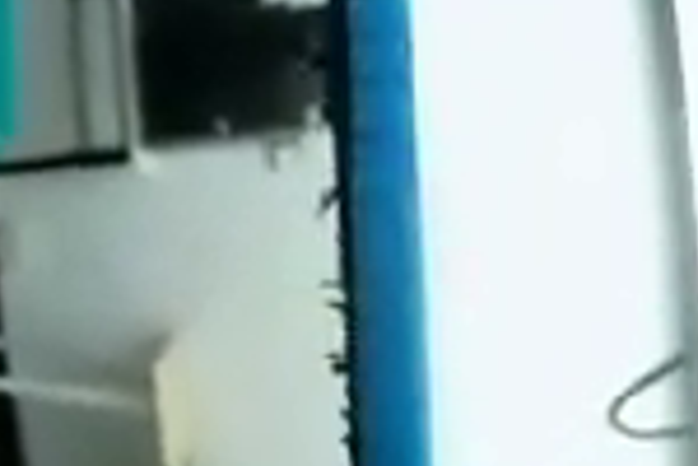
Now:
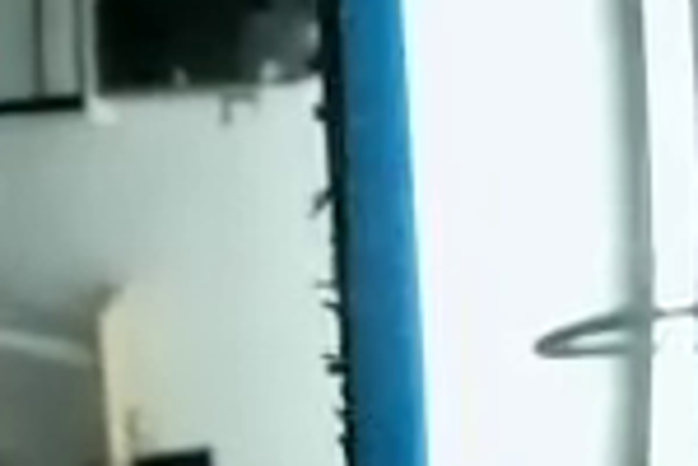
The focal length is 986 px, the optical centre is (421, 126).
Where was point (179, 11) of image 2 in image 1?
[219, 60]
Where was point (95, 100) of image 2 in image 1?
[139, 151]
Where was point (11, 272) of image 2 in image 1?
[63, 325]
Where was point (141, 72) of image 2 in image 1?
[184, 122]
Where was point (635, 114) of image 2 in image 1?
[676, 138]
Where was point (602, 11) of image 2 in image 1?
[638, 38]
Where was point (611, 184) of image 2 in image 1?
[657, 209]
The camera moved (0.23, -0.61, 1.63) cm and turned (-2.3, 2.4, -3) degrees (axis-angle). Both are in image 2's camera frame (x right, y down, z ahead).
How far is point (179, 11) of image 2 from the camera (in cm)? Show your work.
In image 1: (219, 60)
Lens distortion: small
With the camera's turn undone = (219, 60) rotated by (2.3, -2.4, 3) degrees = (180, 8)
Disparity in y = 8 − 11 = -3 px, too small to triangulate
Estimated depth ≈ 268.8 cm
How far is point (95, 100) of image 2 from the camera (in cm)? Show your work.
In image 1: (139, 151)
Lens distortion: too large to triangulate
Estimated depth ≈ 265.7 cm
